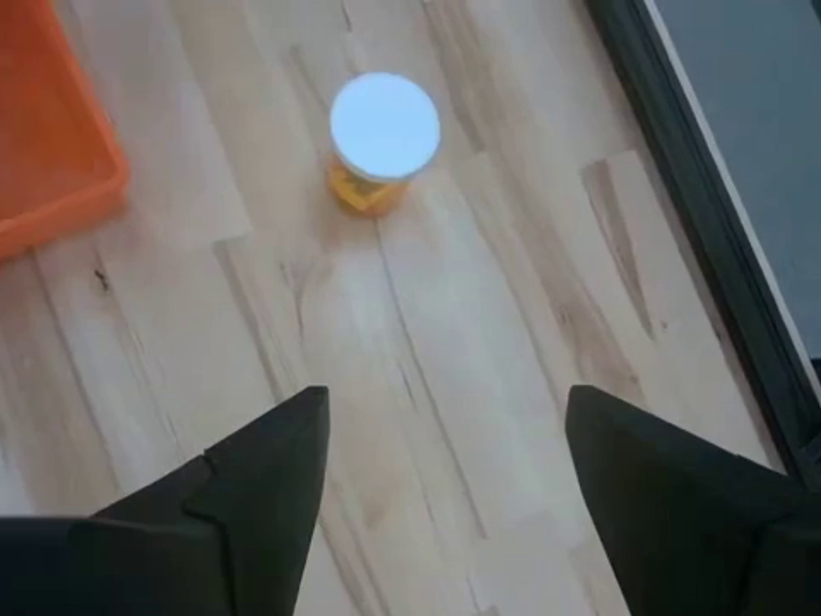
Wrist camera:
Question: Tell me how far into the scene the white cap sits, measured from the camera.
Answer: 222 millimeters

Question: Jaw opening for the white cap?
Answer: 43 millimeters

